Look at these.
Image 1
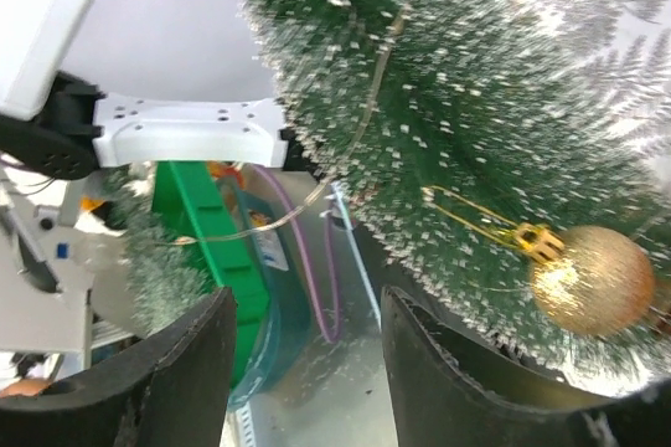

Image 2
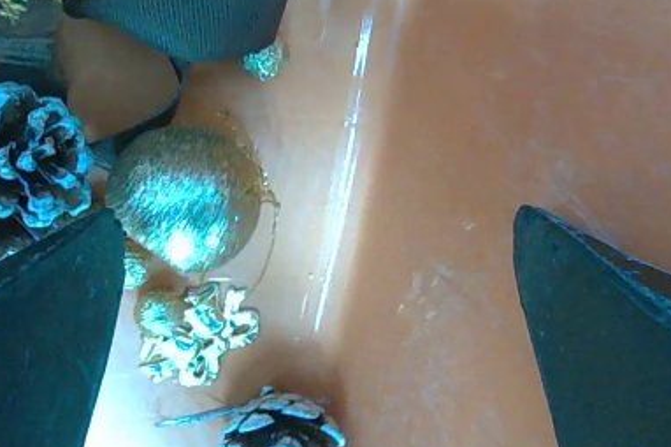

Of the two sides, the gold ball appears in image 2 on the left.
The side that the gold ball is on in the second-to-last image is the right.
